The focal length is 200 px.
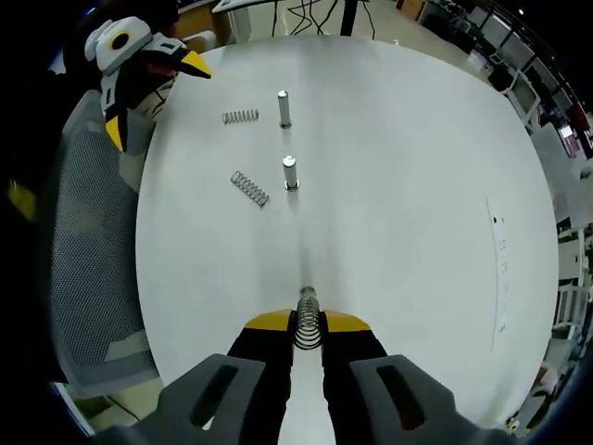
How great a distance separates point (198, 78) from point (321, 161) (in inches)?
12.69

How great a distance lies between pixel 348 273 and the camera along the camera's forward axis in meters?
0.208

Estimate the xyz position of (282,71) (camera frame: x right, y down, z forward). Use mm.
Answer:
(-39, -273, 266)

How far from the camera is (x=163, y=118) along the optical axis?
0.816 ft

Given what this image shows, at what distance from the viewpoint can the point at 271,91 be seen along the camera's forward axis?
255 mm

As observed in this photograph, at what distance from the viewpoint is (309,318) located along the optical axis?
112 mm

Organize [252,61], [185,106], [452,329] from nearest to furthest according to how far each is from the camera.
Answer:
1. [452,329]
2. [185,106]
3. [252,61]

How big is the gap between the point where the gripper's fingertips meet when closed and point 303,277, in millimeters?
81

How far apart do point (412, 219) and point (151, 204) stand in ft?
1.169

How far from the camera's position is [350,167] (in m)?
0.231

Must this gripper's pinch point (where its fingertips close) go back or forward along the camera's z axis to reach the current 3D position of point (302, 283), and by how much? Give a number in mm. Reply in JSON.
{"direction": "forward", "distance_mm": 80}

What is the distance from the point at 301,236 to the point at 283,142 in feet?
0.406

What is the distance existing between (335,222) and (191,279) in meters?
0.185

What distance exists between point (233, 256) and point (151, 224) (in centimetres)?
13.7

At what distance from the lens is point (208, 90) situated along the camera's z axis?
0.259 metres

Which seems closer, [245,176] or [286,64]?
[245,176]

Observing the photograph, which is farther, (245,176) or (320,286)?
(245,176)

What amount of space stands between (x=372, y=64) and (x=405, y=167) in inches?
10.00

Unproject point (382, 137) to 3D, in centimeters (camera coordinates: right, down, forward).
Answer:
(11.0, -12.6, 24.2)

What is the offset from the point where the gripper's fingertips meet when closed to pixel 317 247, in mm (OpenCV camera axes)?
(10, -39, 87)

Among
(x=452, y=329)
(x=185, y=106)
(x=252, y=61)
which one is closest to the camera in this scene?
(x=452, y=329)

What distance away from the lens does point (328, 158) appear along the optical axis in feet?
0.764

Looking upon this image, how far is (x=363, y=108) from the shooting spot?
251mm

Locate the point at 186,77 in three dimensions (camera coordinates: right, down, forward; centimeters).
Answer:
(-25.2, -32.0, 27.2)

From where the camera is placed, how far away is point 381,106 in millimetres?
255

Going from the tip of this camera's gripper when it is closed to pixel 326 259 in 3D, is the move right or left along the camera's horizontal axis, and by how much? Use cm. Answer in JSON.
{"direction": "right", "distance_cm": 2.0}

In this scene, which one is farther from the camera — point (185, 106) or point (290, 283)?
point (185, 106)
